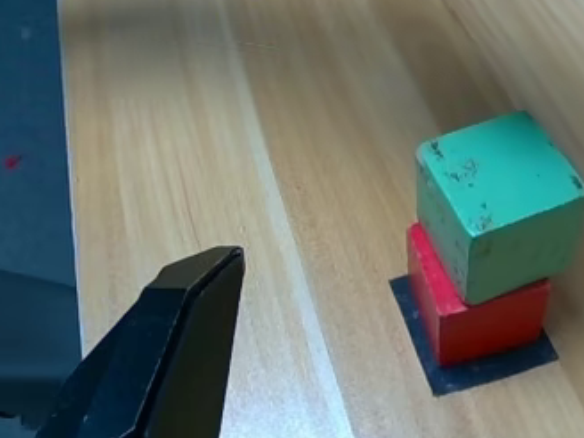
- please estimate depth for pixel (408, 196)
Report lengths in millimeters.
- 306 mm
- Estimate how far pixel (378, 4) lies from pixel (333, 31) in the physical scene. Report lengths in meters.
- 0.033 m
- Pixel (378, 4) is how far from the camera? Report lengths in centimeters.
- 39.3 cm
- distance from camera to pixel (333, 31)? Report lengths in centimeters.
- 38.3 cm
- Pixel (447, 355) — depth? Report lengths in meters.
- 0.244 m
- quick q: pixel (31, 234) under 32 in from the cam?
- no
